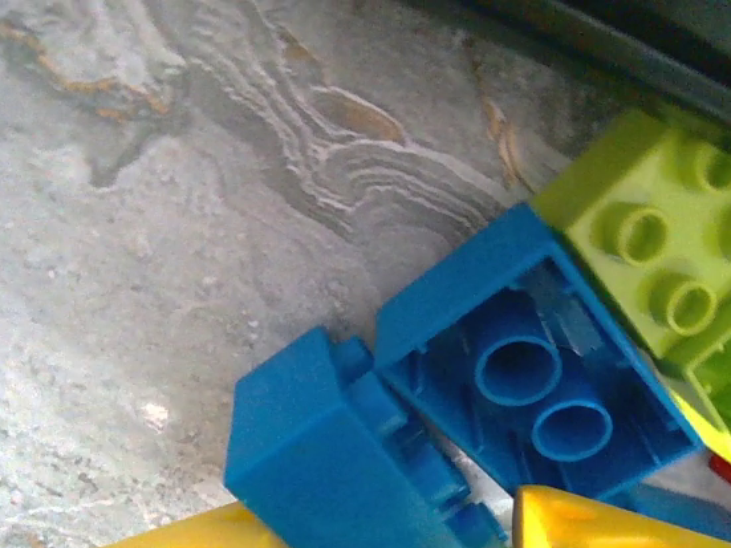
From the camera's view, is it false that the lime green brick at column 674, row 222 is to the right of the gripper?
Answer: no
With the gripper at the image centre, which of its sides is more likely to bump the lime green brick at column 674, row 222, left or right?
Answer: right
